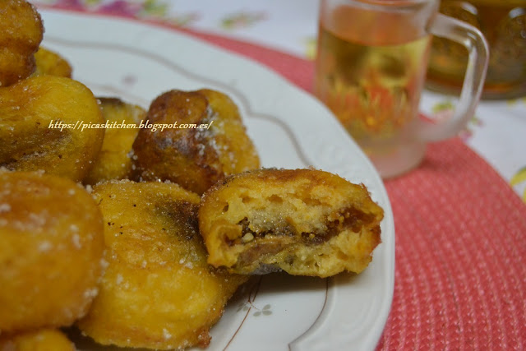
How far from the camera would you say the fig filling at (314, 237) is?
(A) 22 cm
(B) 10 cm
(A) 22 cm
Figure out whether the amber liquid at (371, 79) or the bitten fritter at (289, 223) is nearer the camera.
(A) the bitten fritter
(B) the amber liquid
(A) the bitten fritter
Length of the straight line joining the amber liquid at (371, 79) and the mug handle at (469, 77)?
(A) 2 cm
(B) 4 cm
(B) 4 cm
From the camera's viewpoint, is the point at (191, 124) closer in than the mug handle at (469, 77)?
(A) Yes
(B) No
(A) Yes
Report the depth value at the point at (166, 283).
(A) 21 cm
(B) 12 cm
(A) 21 cm
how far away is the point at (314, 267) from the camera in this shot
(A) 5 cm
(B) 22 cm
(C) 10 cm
(B) 22 cm
